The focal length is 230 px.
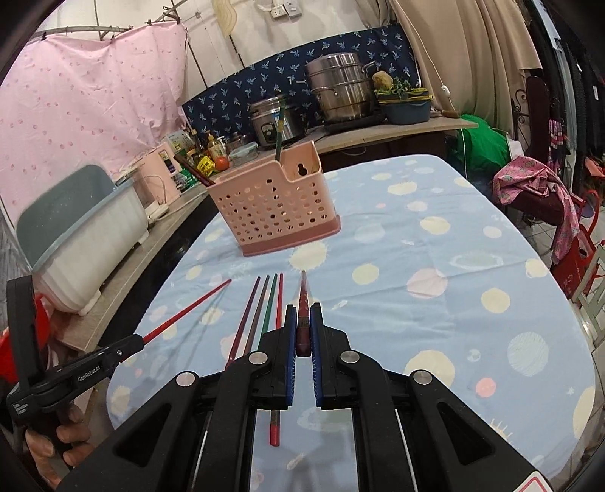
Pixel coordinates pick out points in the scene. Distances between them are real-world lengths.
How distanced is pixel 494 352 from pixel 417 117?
3.020 ft

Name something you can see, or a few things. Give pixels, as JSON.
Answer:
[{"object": "green chopstick", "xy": [279, 136]}, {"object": "dark maroon chopstick", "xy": [303, 297]}]

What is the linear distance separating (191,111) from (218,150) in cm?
41.4

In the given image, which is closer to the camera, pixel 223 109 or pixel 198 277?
pixel 198 277

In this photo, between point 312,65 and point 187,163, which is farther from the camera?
point 312,65

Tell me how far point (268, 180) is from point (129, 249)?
18.59 inches

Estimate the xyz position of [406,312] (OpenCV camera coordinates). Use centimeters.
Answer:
(10.7, 6.1, 22.4)

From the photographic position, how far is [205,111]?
119.6cm

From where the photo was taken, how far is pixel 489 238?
246 mm

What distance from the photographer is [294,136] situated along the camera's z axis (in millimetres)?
1059

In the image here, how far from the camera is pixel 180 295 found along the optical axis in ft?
1.325

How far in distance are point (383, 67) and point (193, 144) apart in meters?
1.246

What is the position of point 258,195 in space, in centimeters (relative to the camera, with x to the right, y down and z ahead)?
(-7.0, -9.1, 34.7)

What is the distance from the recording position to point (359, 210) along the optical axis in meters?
0.408

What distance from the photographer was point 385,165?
554 millimetres

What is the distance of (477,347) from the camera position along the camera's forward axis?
0.525 ft

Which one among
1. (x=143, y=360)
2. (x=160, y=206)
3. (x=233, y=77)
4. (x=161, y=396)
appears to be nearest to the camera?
(x=161, y=396)

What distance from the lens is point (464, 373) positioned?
0.149m
